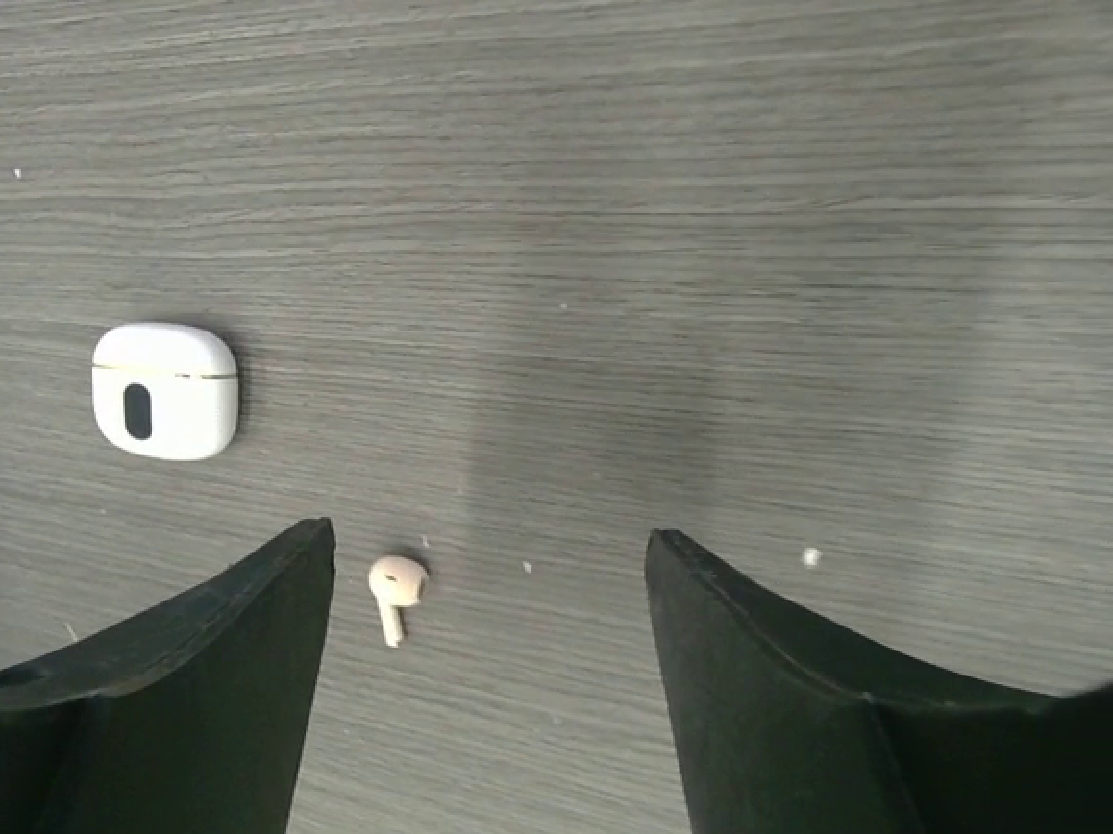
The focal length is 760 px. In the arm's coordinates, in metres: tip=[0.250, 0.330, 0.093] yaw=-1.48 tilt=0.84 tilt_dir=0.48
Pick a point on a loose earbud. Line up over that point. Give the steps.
Loose earbud: at (395, 575)
Spot straight below the gripper: (591, 497)
Error right in the image ≈ -0.058 m
Error up in the image ≈ -0.027 m
Image right, in the arm's axes = (cos(yaw), sin(yaw)) = (cos(-1.48), sin(-1.48)) = (0.091, -0.996)
Image up, in the arm's axes = (-sin(yaw), cos(yaw)) = (0.996, 0.091)
Move = error right × image right + error up × image up = -0.058 × (0.091, -0.996) + (-0.027) × (0.996, 0.091) = (-0.032, 0.055) m
Goal = tip + move = (0.250, 0.330) + (-0.032, 0.055) = (0.218, 0.385) m
Distance to move = √((-0.032)² + 0.055²) = 0.064 m
Lined up before moving (within 0.02 m)? 0.064 ≥ 0.02, so no
